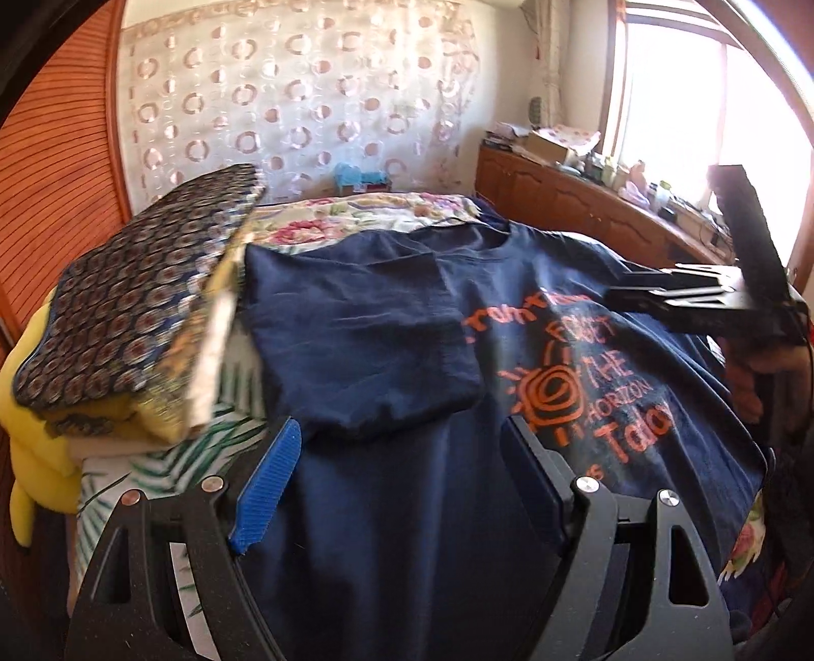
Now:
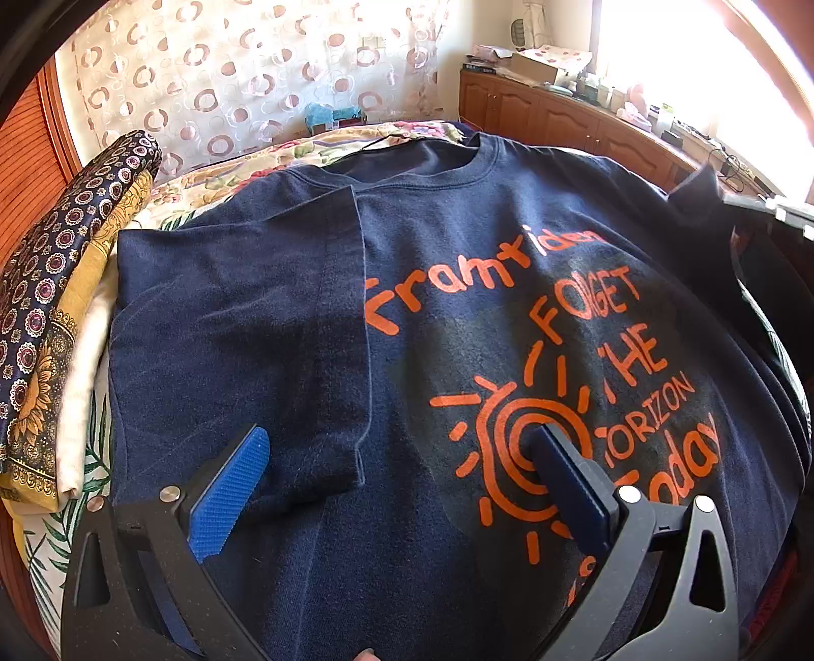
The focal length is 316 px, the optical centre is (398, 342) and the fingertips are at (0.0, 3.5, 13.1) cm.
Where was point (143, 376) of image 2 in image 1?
[293, 348]
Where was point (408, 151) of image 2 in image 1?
[463, 231]
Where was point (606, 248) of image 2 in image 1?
[594, 305]
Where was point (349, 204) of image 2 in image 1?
[433, 264]
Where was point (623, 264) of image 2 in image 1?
[605, 315]
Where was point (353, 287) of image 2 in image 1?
[449, 313]
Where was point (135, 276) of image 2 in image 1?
[266, 281]
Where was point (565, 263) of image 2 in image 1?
[567, 311]
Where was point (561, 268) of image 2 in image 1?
[564, 314]
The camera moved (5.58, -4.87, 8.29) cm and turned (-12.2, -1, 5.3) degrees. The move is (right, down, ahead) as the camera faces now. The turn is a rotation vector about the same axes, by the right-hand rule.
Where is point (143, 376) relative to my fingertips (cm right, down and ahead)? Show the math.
Match in image 1: (293, 348)
Lens distortion: too large to triangulate
Estimated depth ~ 11.3 cm
Right of the camera ~ -12.2 cm
Down from the camera ~ 1.6 cm
Offset = (right, down, depth) - fingertips = (-12.2, 1.6, 11.3) - (0.0, 3.5, 13.1) = (-12.2, -1.9, -1.8) cm
Is that point where the fingertips would close? no
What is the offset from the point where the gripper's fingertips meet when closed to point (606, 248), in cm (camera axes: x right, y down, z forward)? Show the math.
Match in image 1: (594, 305)
Lens distortion: too large to triangulate
Estimated depth ~ 15.9 cm
Right of the camera ~ 13.0 cm
Down from the camera ~ -5.9 cm
Offset = (right, down, depth) - fingertips = (13.0, -5.9, 15.9) - (0.0, 3.5, 13.1) = (13.0, -9.4, 2.8) cm
Is that point where the fingertips would close? no
